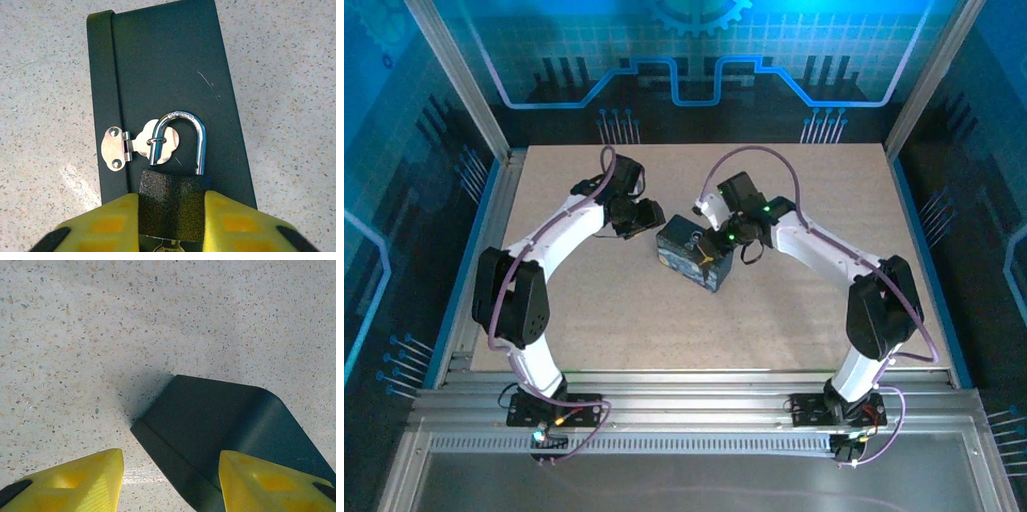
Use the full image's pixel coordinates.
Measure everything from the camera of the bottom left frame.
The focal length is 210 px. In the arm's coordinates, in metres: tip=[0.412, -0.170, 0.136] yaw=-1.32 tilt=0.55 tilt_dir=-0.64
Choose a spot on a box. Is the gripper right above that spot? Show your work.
Box: pixel (220, 417)
Spot straight below the gripper: (118, 404)
Error right in the picture: about 0.044 m
Error up in the picture: about 0.009 m (as if seen from straight overhead; perspective puts the point's pixel below the landing spot)
Picture right, in the arm's axes = (cos(yaw), sin(yaw)) = (cos(-1.32), sin(-1.32)) = (0.248, -0.969)
Picture up, in the arm's axes = (-sin(yaw), cos(yaw)) = (0.969, 0.248)
Move = error right * picture right + error up * picture up = 0.044 * (0.248, -0.969) + 0.009 * (0.969, 0.248) = (0.020, -0.040) m
Goal = tip + move = (0.412, -0.170) + (0.020, -0.040) = (0.432, -0.210) m
Distance to move = sqrt(0.020^2 + (-0.040)^2) = 0.045 m
Lined up (within 0.02 m)? 0.045 >= 0.02, so no
